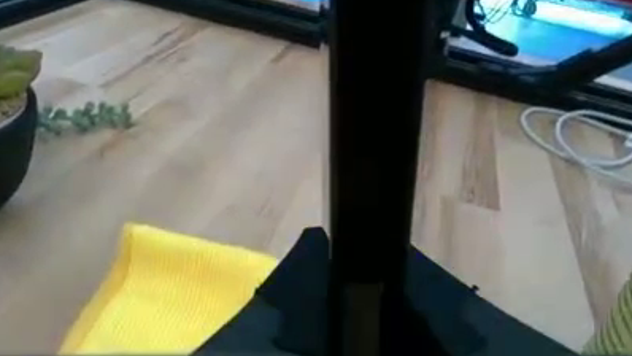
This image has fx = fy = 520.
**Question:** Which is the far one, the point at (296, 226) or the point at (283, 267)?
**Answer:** The point at (296, 226)

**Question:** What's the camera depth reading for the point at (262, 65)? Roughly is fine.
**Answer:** Approximately 50 cm

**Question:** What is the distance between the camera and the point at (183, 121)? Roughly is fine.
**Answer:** Approximately 39 cm

